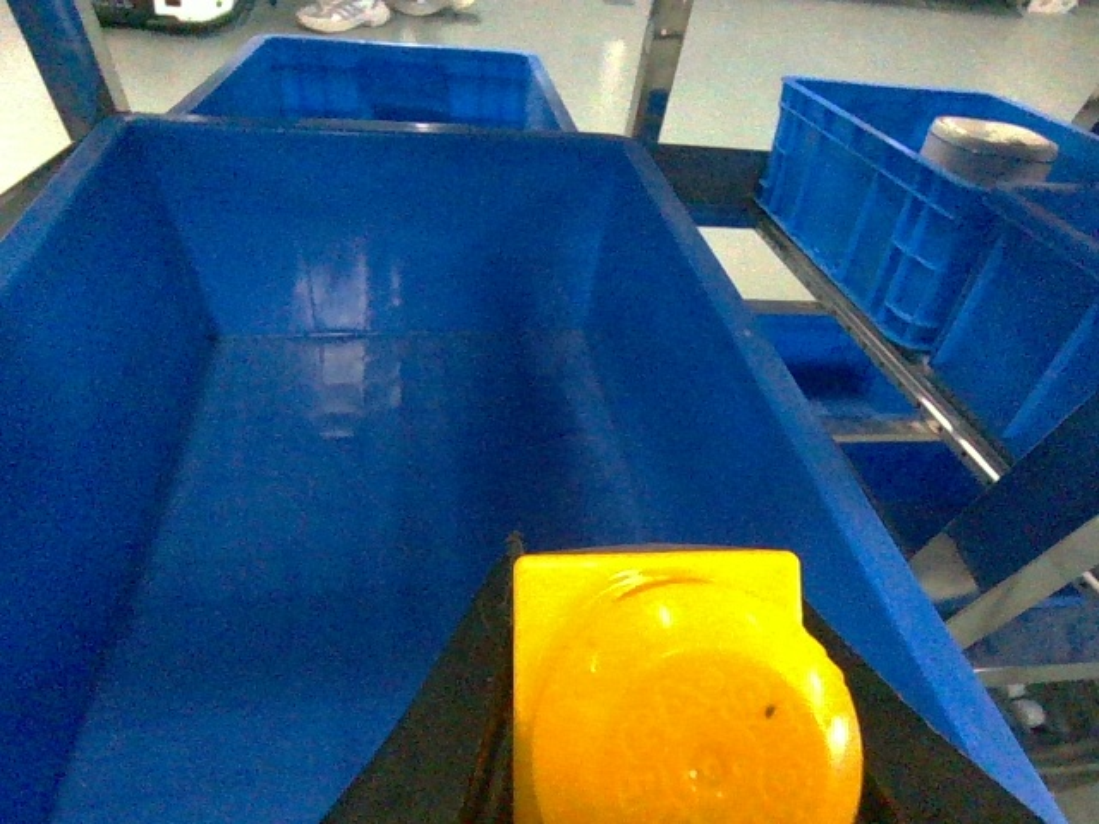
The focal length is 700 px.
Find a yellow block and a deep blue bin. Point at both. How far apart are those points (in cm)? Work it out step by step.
Yellow block: pixel (680, 699), depth ≈ 6.1 cm
Deep blue bin: pixel (292, 395), depth ≈ 52.3 cm
Offset across the image ≈ 22.2 cm
Depth offset = 52.3 − 6.1 = 46.2 cm
Total distance = √(offset across the image² + depth offset²) = √(22.2² + 46.2²) = 51.3 cm
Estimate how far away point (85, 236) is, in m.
0.380
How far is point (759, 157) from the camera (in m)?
0.923
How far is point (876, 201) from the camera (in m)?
0.696
